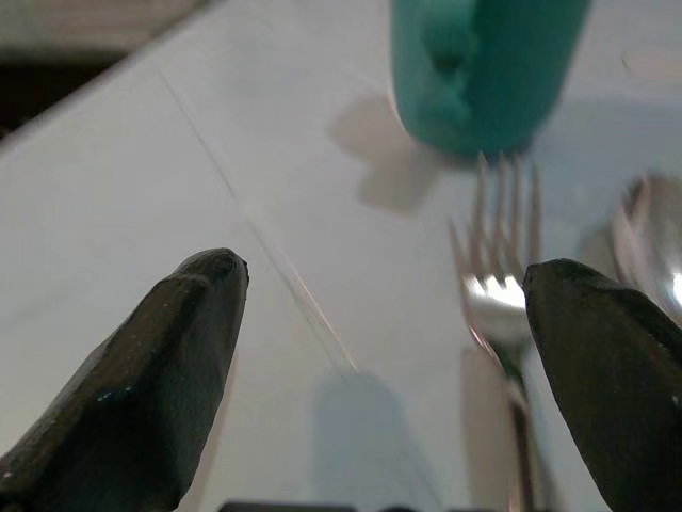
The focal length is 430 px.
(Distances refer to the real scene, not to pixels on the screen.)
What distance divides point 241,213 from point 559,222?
12.5 centimetres

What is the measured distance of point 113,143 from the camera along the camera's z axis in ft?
0.769

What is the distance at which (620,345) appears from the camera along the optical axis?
0.068m

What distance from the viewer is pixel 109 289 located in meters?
0.155

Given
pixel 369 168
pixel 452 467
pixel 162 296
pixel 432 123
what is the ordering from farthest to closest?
pixel 369 168 > pixel 432 123 > pixel 452 467 > pixel 162 296

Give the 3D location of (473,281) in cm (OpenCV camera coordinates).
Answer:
(4.5, 1.0, 14.6)

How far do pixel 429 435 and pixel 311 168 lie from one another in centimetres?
13.1

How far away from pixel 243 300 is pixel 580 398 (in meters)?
0.072

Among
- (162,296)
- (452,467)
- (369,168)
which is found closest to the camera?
(162,296)

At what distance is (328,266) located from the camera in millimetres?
157

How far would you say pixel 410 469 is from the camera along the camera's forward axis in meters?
0.107

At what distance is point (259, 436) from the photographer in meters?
0.114

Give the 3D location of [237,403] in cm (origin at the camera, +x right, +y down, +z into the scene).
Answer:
(-2.9, 4.3, 12.1)

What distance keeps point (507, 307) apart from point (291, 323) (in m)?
0.069

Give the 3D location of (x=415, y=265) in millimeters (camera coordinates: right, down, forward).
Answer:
(26, 5, 154)

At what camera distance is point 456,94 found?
143 mm

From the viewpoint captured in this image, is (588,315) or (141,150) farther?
(141,150)

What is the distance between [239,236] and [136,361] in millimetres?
113

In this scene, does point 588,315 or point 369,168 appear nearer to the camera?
point 588,315

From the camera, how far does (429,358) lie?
0.416 ft

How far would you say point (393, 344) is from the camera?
13.2cm

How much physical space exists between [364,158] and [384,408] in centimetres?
12.3

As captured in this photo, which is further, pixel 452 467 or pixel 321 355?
pixel 321 355
